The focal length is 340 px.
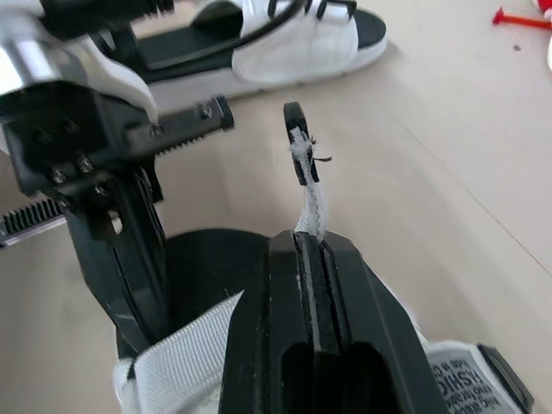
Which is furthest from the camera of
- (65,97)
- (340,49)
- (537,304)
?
(340,49)

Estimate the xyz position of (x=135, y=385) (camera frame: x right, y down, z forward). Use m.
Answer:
(-0.040, 0.049, 0.093)

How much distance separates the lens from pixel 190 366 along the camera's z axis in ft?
0.29

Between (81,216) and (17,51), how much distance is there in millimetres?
57

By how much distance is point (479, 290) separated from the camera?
17.7 centimetres

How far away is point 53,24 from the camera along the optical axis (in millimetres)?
102

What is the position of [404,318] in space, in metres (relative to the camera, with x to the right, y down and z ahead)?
(0.024, 0.021, 0.064)

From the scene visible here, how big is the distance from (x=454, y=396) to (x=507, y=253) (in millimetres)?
149

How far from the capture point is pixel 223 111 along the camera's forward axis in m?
0.14

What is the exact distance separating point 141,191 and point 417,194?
0.551 ft

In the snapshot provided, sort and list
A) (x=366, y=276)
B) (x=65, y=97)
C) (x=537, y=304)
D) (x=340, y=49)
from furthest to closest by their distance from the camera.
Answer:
(x=340, y=49)
(x=537, y=304)
(x=65, y=97)
(x=366, y=276)

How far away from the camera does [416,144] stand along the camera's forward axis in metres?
0.25

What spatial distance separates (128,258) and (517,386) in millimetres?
121

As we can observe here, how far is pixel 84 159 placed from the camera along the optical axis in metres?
0.12

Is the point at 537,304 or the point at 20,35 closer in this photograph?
the point at 20,35

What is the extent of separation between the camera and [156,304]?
0.387ft

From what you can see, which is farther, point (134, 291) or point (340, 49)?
point (340, 49)

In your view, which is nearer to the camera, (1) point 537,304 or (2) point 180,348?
(2) point 180,348

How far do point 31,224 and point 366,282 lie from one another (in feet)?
0.50

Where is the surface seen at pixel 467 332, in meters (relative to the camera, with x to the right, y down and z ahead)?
(0.092, 0.061, 0.163)

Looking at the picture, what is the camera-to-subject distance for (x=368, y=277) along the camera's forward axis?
7.0 centimetres

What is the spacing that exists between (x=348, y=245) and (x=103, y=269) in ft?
0.29

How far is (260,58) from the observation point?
0.24 m
